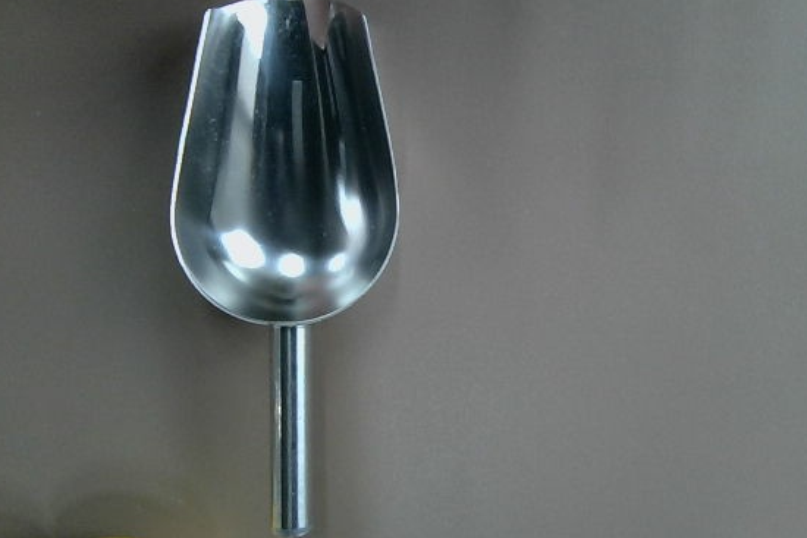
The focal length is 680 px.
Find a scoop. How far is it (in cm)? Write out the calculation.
Position in the image: (283, 191)
Edges: (182, 266), (383, 266)
Span in the image = 383 - 182 = 201 px
Actual span ≈ 8.7 cm
Distance from the camera = focal length × actual span / span in the image = 680 × 8.7 / 201 = 29.4 cm
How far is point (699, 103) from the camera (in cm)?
32.4
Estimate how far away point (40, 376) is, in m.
0.348
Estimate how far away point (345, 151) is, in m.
0.306
